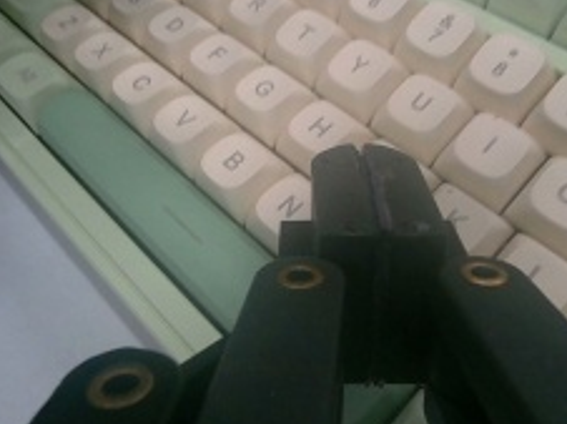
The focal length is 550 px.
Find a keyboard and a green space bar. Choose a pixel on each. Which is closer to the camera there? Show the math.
Keyboard: pixel (287, 26), depth: about 14.3 cm
Green space bar: pixel (201, 247), depth: about 11.6 cm
Comparison: 11.6 < 14.3
Closer: green space bar
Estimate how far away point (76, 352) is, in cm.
13.8
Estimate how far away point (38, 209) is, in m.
0.161
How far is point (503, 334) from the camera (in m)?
0.061
